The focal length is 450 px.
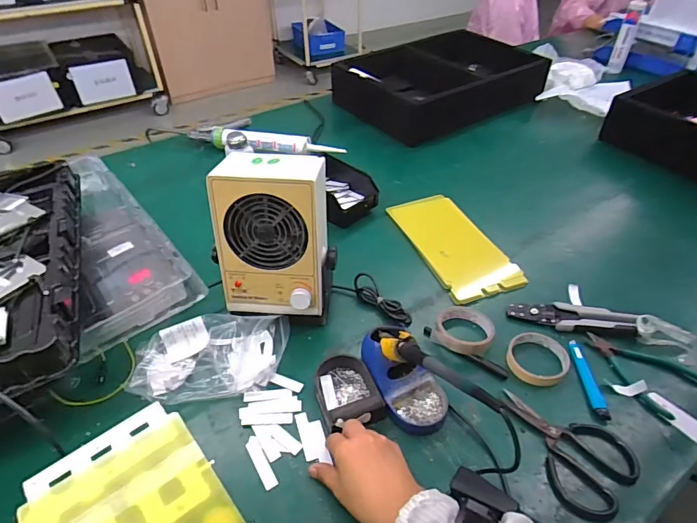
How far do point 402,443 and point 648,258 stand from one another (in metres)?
0.846

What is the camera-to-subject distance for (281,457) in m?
0.549

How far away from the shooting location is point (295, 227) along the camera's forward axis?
0.596 m

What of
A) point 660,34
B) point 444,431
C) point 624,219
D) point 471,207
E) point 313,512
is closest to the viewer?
point 313,512

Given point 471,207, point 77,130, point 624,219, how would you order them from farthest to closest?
point 77,130 > point 624,219 > point 471,207

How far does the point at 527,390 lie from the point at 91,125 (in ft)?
8.805

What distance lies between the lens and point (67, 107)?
2.389 metres

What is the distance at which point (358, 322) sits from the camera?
70.4 cm

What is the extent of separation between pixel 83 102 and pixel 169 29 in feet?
2.004

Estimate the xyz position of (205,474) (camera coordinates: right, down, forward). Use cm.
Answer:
(-12.4, 18.7, 40.0)

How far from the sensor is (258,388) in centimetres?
62.5

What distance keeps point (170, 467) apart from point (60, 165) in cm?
58.2

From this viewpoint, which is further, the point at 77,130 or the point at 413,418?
the point at 77,130

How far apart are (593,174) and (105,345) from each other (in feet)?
3.383

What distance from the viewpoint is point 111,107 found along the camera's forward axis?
99.17 inches

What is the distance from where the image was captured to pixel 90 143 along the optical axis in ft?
8.350

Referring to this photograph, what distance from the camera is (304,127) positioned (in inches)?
46.15

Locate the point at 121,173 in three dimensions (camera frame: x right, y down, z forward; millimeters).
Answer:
(-498, -194, 1005)

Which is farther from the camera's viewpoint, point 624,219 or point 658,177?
point 624,219

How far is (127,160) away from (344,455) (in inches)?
35.25

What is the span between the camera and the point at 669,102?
102.1cm

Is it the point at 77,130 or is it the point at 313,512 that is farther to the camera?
the point at 77,130

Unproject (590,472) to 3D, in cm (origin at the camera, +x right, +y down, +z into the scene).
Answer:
(28.6, 25.0, 52.5)
